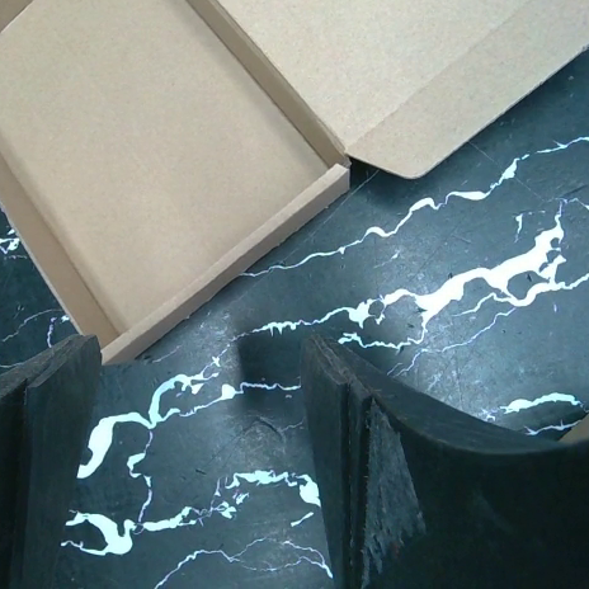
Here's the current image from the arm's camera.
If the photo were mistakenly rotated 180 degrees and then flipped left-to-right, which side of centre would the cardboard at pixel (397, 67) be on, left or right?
right
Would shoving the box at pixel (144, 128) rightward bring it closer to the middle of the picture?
yes
